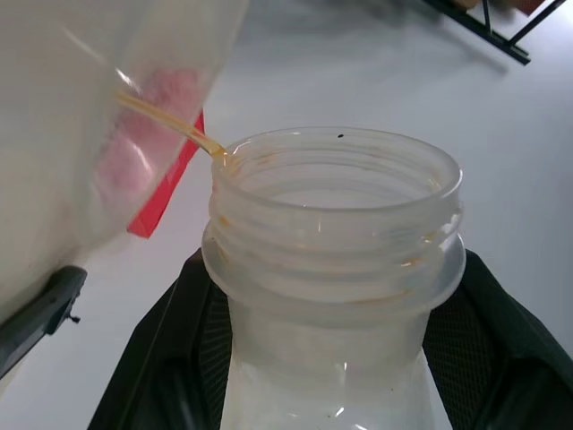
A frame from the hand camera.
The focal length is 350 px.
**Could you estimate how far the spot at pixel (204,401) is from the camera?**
2.5 in

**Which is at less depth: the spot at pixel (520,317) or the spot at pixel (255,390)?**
the spot at pixel (520,317)

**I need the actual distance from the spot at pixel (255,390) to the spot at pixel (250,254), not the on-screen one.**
1.5 in

